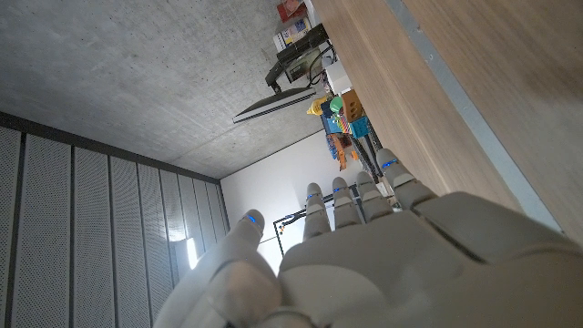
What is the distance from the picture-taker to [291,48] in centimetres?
64.4

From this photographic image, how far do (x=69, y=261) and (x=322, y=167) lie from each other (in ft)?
6.692

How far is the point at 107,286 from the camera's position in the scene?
46.83 inches

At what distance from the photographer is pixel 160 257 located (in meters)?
1.545

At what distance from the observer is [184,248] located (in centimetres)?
165.9

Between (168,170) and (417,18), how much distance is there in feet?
7.146

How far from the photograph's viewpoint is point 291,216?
198.0 centimetres

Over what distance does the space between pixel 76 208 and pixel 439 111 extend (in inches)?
69.06

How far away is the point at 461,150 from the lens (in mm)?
187

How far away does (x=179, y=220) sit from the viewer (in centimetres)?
183.0

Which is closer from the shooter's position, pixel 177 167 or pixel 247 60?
pixel 247 60

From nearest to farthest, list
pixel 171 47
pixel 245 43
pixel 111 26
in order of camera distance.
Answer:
1. pixel 111 26
2. pixel 171 47
3. pixel 245 43

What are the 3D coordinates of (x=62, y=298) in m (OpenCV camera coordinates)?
(-1.147, 0.569, 1.008)

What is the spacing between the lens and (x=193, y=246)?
1.691m

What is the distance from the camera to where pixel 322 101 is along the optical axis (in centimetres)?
122.8

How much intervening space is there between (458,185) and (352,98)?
52.4 centimetres

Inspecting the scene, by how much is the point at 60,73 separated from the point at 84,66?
0.113 metres

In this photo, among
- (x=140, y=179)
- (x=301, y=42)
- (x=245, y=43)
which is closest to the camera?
(x=301, y=42)

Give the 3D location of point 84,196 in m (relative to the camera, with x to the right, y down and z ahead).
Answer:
(-1.290, 0.126, 1.251)

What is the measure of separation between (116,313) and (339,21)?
170.7cm

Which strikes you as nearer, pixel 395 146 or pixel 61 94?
pixel 395 146

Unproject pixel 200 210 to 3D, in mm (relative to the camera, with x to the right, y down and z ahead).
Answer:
(-963, 346, 2122)

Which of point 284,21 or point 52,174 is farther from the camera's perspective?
point 52,174
